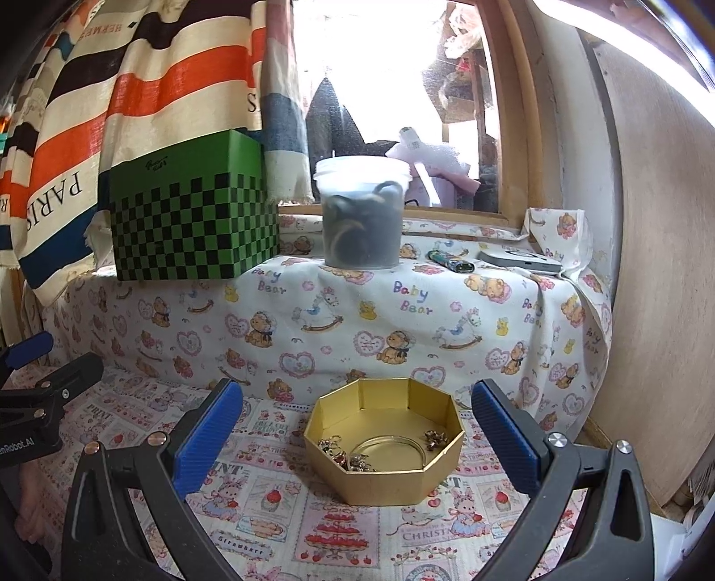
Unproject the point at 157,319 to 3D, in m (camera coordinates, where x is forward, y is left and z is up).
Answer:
(0.259, 0.235, -0.022)

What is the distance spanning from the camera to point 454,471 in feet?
0.593

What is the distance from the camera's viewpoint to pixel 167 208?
200 mm

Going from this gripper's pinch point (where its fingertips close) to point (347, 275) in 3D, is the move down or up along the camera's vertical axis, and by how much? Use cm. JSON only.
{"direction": "up", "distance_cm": 5.9}

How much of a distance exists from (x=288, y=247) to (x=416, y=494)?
30.7 centimetres

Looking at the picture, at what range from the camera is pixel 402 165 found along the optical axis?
230 millimetres

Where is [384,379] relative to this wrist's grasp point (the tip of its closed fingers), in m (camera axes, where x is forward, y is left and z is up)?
(0.129, -0.025, -0.039)

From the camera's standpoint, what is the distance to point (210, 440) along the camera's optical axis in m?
0.074

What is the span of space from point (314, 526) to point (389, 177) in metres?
0.283

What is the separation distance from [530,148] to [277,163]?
370 millimetres

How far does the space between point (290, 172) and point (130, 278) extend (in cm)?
21.4

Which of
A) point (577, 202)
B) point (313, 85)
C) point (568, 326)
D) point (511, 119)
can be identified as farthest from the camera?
point (313, 85)

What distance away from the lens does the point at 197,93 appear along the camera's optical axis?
0.244 meters

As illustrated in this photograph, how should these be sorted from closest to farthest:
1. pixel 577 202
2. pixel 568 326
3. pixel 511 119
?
pixel 568 326 → pixel 577 202 → pixel 511 119

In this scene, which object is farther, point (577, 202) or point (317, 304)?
point (577, 202)

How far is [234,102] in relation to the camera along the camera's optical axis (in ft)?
0.886

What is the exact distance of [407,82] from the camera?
1.940 feet

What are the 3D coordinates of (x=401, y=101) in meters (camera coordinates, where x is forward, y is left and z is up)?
(0.615, -0.123, 0.563)

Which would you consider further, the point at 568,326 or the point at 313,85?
the point at 313,85

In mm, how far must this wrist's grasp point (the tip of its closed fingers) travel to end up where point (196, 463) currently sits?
85

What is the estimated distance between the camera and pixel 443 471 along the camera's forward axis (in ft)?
0.542

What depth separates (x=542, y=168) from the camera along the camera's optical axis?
296 millimetres

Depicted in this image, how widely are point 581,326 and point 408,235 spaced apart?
0.243 metres

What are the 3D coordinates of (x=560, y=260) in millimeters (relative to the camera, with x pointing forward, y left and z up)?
(273, -255, 52)

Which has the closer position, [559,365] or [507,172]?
[559,365]

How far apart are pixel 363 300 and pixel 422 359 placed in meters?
0.084

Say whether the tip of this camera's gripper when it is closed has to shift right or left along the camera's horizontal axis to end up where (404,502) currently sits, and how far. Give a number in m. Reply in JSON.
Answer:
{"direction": "right", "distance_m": 0.031}
